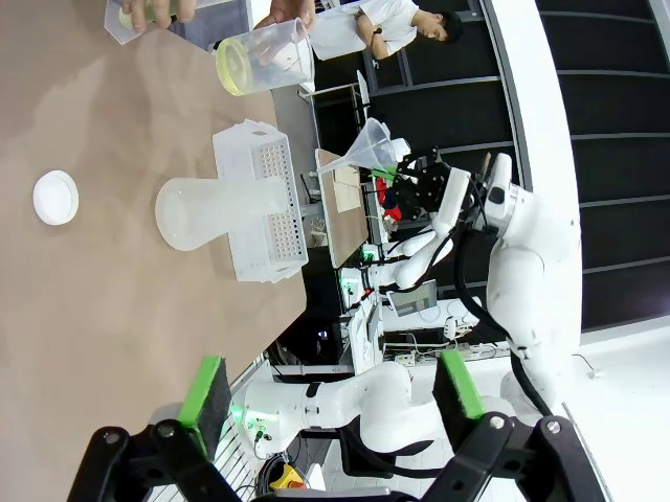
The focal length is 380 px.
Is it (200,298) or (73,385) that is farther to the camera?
(200,298)

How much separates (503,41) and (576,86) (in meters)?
1.04

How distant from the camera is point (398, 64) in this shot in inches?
165.52

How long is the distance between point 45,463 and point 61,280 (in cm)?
18.0

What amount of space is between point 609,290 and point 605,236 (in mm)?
731

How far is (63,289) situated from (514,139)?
468.8 cm

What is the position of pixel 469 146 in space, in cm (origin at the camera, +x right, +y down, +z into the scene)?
(163.8, -134.1, 423.7)

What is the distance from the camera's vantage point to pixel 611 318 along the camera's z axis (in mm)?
4094

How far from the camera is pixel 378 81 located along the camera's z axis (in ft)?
14.17

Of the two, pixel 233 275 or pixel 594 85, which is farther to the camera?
pixel 594 85

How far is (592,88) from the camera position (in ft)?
11.45

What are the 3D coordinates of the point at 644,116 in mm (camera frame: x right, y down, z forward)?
(3906, -1781, 3349)

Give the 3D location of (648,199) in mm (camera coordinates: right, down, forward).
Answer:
(3994, -748, 3569)

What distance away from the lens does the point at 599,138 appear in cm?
361.8

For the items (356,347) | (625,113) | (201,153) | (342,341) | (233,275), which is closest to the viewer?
(201,153)

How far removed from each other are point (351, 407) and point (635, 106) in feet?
16.53

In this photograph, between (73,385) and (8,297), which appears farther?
(73,385)

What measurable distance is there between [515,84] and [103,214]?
457.2 cm

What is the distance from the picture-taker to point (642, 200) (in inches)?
142.07

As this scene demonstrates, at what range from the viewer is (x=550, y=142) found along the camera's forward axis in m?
3.78

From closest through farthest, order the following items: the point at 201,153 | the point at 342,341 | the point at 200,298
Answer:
the point at 200,298, the point at 201,153, the point at 342,341

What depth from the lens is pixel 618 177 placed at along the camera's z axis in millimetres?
3652

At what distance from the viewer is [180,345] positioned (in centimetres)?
48.2
